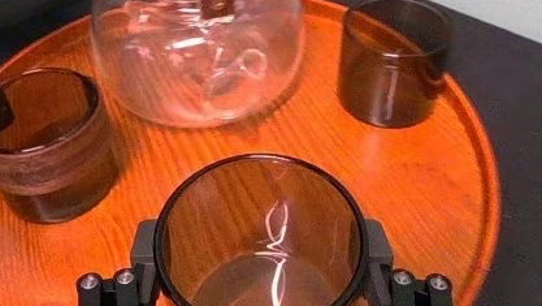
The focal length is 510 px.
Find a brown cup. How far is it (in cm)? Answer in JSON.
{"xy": [38, 130], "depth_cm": 31.5}
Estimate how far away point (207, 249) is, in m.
0.194
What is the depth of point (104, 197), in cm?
29.4
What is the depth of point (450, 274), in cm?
24.6
